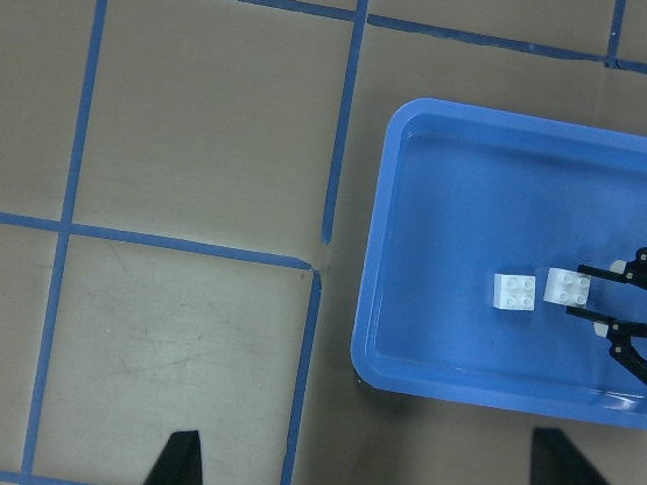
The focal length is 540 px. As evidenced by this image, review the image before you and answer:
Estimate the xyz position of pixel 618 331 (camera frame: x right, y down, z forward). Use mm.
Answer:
(249, 75, 453)

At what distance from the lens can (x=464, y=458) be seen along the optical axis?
20.50 inches

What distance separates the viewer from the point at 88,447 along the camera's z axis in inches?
20.25

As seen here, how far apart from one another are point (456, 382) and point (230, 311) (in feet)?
0.726

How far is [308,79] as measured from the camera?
515mm

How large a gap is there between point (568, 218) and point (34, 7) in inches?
21.59

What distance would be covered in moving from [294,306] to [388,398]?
0.127 m

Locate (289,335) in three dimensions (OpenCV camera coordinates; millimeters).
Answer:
(-32, 89, 517)

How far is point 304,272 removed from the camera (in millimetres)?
517

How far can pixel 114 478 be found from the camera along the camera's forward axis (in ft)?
1.690

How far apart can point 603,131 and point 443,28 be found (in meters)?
0.177

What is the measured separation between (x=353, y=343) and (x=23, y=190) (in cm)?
34.1

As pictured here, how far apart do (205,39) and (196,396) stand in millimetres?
341

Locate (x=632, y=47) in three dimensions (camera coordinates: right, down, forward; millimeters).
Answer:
(302, -191, 521)

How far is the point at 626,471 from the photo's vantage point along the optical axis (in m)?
0.524

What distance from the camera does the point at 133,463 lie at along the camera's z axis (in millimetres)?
515

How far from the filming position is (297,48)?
1.689 ft

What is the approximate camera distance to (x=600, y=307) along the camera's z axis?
52.1 centimetres
